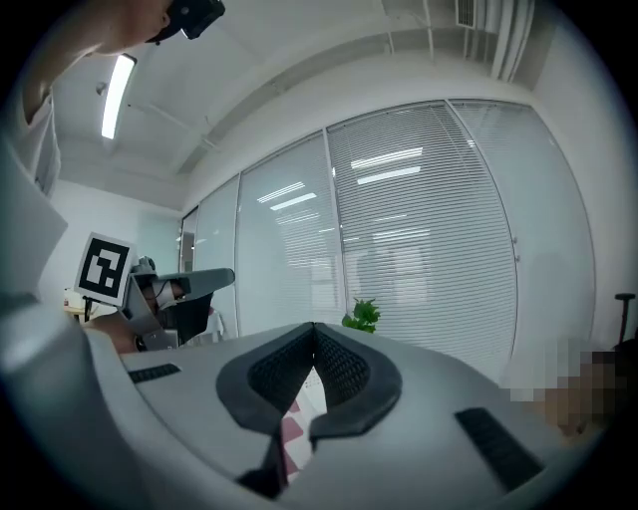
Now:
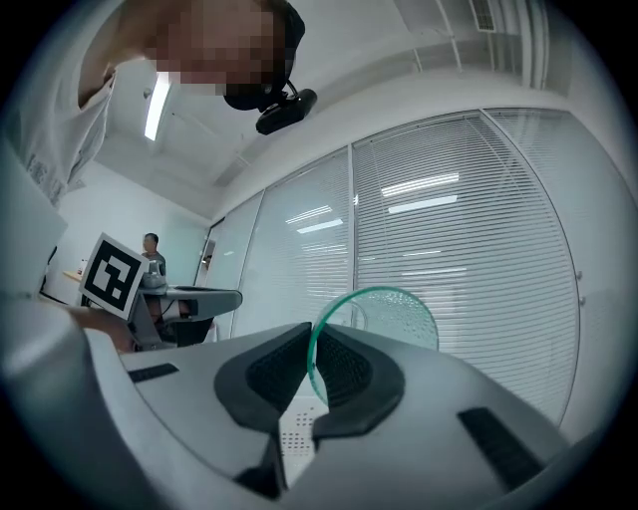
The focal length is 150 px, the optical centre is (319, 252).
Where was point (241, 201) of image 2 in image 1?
[215, 187]
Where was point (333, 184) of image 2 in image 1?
[313, 167]
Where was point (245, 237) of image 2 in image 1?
[230, 223]
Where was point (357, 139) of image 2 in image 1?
[331, 124]
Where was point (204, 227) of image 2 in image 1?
[176, 220]
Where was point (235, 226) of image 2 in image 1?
[214, 213]
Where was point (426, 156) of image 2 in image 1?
[393, 142]
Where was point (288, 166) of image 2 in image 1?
[262, 148]
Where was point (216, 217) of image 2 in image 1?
[187, 207]
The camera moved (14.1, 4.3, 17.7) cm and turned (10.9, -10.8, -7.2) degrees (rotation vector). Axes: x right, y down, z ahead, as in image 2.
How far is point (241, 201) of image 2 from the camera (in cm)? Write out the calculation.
Match in image 1: (215, 187)
Lens distortion: too large to triangulate
Depth ≈ 197.6 cm
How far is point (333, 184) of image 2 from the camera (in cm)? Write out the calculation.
Match in image 1: (313, 167)
Lens distortion: too large to triangulate
Depth ≈ 104.6 cm
